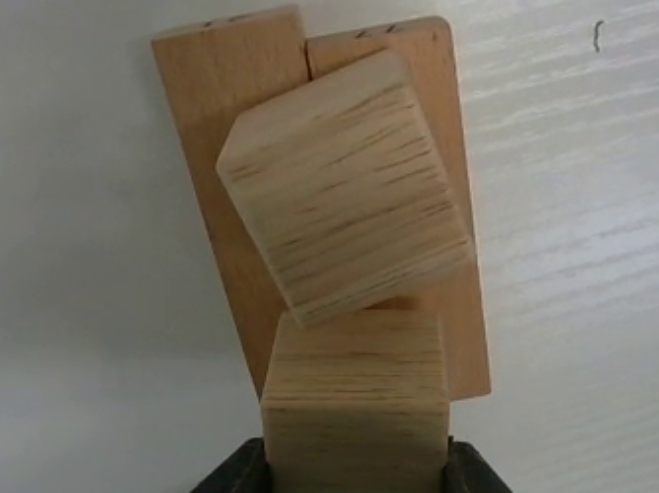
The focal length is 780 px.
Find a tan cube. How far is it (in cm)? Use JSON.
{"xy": [332, 170], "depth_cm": 10.9}
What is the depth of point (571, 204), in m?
0.16
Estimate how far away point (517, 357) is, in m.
0.18
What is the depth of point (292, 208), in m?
0.11
